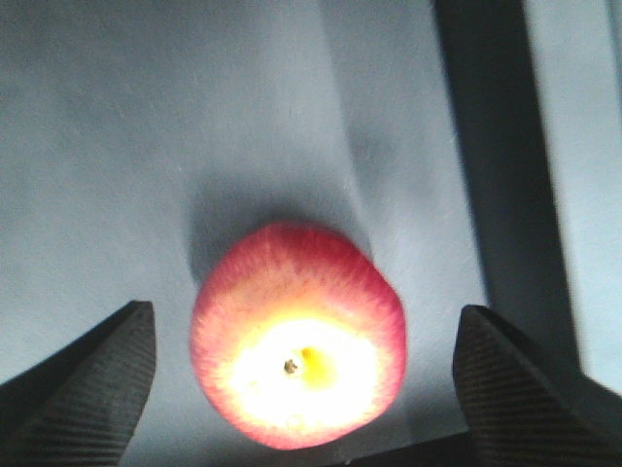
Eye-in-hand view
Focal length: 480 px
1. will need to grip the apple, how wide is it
65 mm
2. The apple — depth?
141 mm
